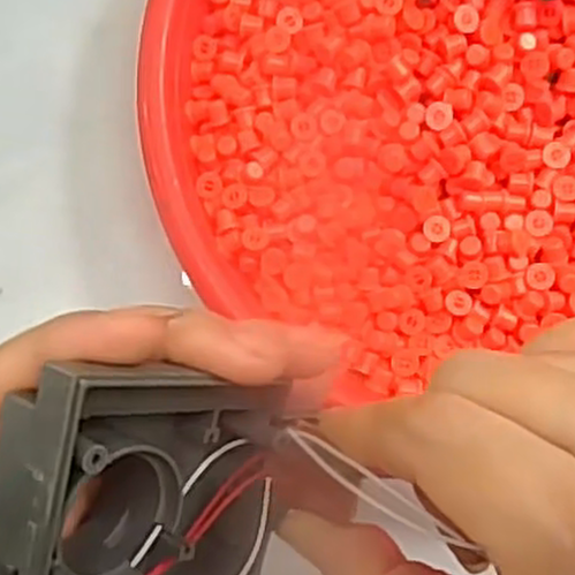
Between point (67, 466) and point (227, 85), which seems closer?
point (67, 466)

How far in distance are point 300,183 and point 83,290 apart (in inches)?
3.57

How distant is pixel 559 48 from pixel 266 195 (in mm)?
110

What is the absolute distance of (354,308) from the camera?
0.297m

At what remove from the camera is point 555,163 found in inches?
11.59

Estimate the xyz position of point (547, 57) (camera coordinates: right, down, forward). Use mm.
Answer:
(87, -77, 295)

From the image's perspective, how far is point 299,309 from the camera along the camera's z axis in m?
0.296

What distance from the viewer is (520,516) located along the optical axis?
0.459 feet

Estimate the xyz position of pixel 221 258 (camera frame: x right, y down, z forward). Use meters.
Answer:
(-0.022, -0.010, 0.295)

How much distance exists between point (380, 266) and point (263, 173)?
0.051 m

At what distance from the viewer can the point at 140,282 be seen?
31.0cm

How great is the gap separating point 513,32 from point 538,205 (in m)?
0.059

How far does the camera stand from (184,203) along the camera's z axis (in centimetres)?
29.3

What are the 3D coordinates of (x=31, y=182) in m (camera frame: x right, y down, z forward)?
(-0.098, -0.040, 0.332)

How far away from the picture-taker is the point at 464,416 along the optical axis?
155 millimetres

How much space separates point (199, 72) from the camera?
313 mm

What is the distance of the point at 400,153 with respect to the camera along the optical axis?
0.295 metres

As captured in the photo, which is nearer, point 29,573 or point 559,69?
point 29,573

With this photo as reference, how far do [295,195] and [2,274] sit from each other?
0.119 meters

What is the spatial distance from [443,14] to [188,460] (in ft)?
0.594

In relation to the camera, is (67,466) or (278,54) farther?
(278,54)
